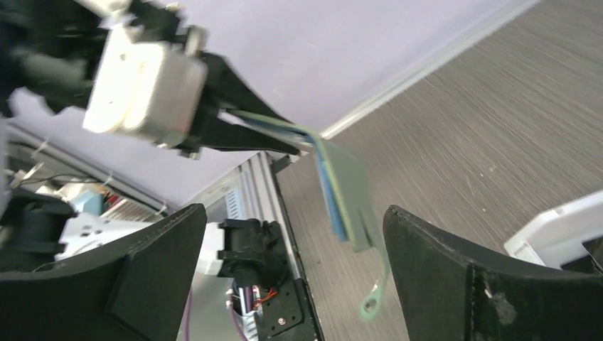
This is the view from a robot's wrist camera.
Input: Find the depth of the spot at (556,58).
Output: 18.8in
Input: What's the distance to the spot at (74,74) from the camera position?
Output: 7.8in
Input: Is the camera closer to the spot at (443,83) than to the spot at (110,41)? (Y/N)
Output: N
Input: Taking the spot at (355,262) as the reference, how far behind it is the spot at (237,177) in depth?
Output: 10.5in
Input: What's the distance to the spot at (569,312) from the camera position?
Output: 2.0in
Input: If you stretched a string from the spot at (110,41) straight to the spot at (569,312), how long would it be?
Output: 7.1in
